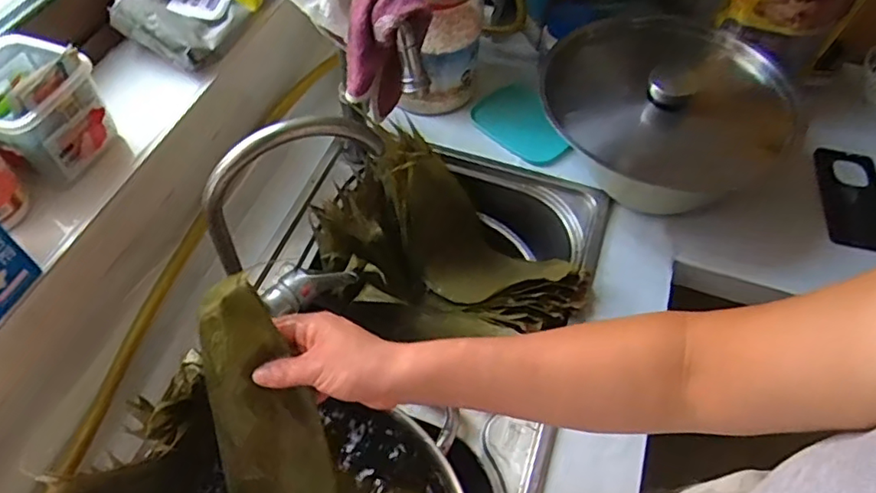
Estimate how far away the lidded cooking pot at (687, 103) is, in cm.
77.5
